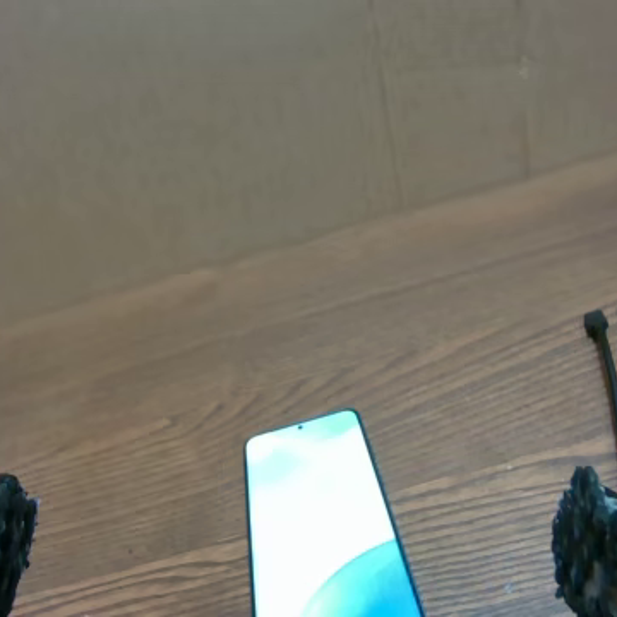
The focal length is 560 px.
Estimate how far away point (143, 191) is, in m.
0.587
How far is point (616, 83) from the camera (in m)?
0.591
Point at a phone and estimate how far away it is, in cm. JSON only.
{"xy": [328, 557], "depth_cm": 26.7}
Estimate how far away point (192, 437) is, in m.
0.381
